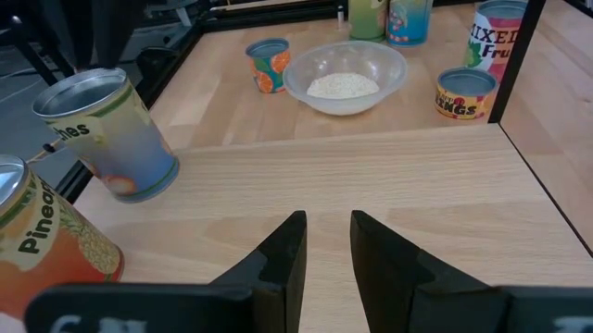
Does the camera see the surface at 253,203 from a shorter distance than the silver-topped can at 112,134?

no

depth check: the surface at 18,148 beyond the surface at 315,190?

yes

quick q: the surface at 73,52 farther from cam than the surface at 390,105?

no

